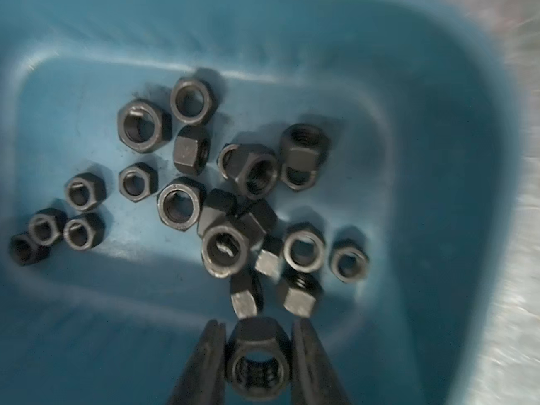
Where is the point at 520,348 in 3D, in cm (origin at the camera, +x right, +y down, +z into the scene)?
(13.0, 7.0, 16.0)

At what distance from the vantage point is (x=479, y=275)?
0.090m

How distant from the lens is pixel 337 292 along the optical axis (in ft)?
0.521

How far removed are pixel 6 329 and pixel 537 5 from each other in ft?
0.971

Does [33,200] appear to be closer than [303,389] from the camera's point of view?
No

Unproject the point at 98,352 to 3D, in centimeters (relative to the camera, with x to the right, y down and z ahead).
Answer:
(-8.7, 7.0, 14.1)

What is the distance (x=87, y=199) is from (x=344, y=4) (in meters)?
0.155

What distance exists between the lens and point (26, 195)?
0.156 meters

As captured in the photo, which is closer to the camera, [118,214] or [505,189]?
[505,189]

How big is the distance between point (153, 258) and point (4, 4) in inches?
5.12

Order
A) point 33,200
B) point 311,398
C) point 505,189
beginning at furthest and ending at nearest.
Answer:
point 33,200, point 505,189, point 311,398

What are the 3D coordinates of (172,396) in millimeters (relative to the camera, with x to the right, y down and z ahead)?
(-23, 42, 67)

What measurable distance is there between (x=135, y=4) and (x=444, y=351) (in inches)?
6.31

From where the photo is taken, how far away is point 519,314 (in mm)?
156

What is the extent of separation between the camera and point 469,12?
0.424 ft

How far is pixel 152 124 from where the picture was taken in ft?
0.473

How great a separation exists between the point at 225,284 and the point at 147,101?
101 mm

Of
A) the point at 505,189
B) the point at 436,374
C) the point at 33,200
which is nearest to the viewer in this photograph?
the point at 505,189

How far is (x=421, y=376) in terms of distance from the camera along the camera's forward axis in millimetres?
113

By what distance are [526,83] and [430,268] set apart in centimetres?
9.7

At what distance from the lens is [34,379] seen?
12.3 centimetres

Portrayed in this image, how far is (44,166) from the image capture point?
5.96 inches

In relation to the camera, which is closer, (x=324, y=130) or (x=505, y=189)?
(x=505, y=189)
